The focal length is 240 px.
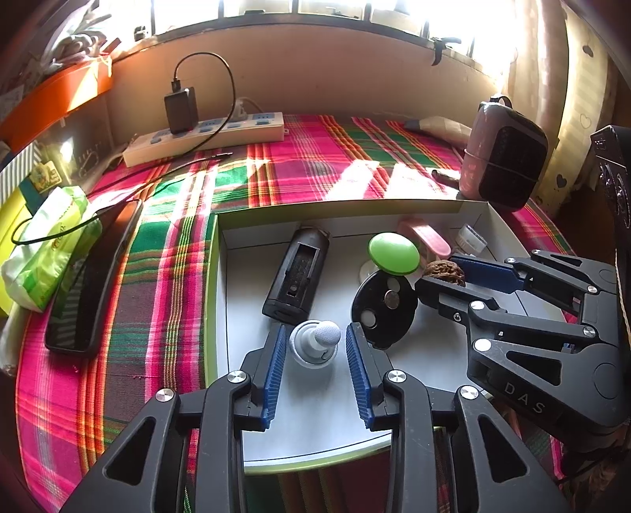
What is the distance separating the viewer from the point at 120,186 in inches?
9.21

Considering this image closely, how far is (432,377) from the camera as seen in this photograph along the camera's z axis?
0.403 feet

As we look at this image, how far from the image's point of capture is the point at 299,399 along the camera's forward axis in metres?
0.113

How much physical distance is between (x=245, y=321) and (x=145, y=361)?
7.2cm

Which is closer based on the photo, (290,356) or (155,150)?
(290,356)

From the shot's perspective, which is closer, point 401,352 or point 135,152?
point 401,352

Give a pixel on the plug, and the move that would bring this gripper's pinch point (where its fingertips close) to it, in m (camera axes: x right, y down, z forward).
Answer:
(316, 343), offset (0.001, 0.001, -0.020)

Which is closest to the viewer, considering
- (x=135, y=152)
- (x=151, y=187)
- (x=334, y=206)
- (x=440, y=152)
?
(x=334, y=206)

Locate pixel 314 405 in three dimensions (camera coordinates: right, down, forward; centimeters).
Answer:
(0.0, 7.1, 11.2)

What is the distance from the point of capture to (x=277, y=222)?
0.162 metres

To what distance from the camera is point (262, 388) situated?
0.073 m

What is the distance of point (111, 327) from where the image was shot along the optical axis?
0.409ft

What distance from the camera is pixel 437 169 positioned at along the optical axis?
0.283 meters

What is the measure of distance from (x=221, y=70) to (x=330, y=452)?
541 millimetres

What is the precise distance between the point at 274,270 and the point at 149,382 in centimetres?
11.2

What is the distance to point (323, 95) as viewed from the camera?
1.296 ft

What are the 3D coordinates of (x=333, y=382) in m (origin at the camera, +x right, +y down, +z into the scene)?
(0.010, 0.061, 0.120)

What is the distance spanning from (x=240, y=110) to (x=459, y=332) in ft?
1.238
